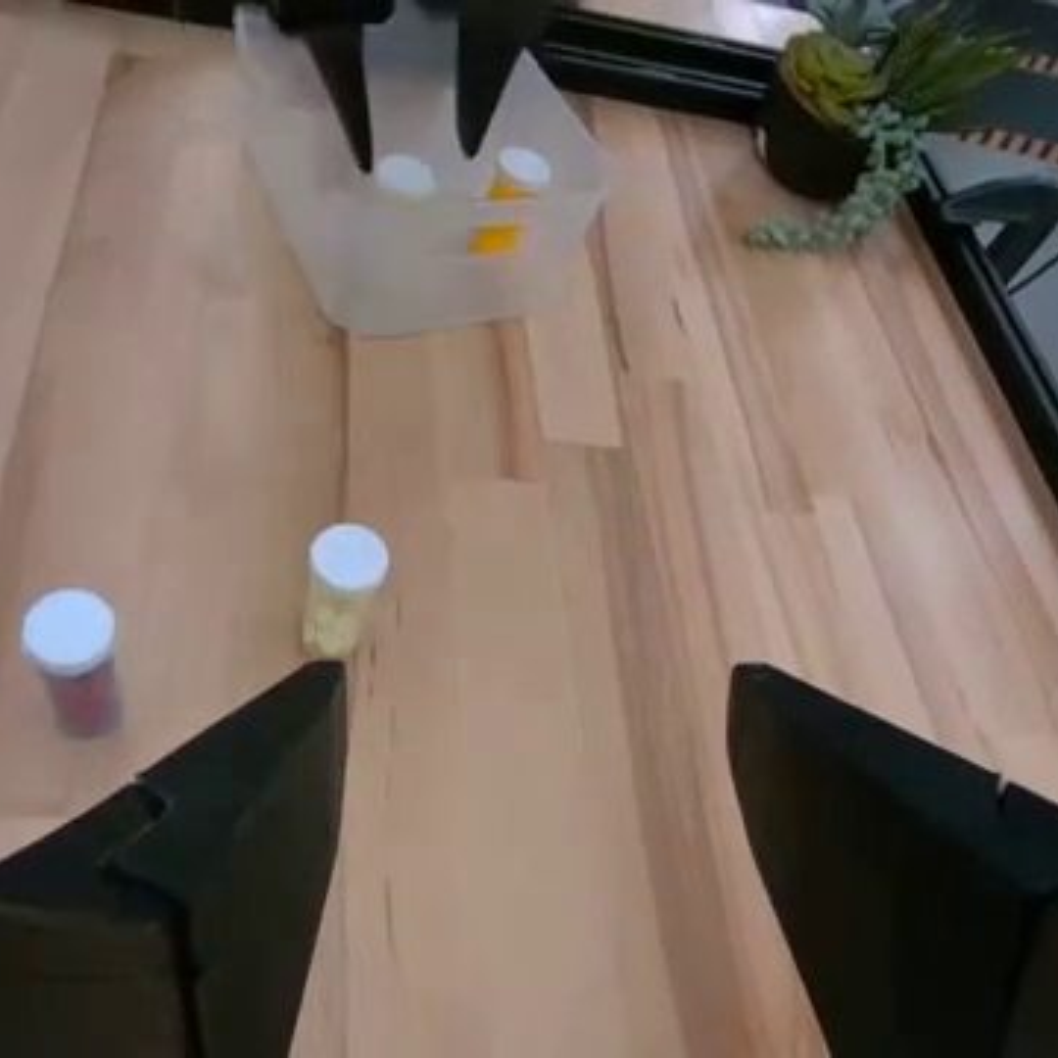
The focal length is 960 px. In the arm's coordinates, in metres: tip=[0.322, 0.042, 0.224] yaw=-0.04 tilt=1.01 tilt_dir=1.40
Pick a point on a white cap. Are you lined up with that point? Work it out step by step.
White cap: at (72, 618)
Going straight down, the gripper lands at: (336, 1035)
Gap right in the picture ≈ -0.095 m
Gap up in the picture ≈ 0.100 m
Picture right, in the arm's axes = (cos(yaw), sin(yaw)) = (cos(-0.04), sin(-0.04)) = (0.999, -0.040)
Picture up, in the arm's axes = (-sin(yaw), cos(yaw)) = (0.040, 0.999)
Move = gap right × picture right + gap up × picture up = -0.095 × (0.999, -0.040) + 0.100 × (0.040, 0.999) = (-0.091, 0.104) m
Target = tip + move = (0.322, 0.042) + (-0.091, 0.104) = (0.231, 0.146) m
Distance to move = √((-0.091)² + 0.104²) = 0.138 m
Lined up (within 0.02 m)? 0.138 ≥ 0.02, so no
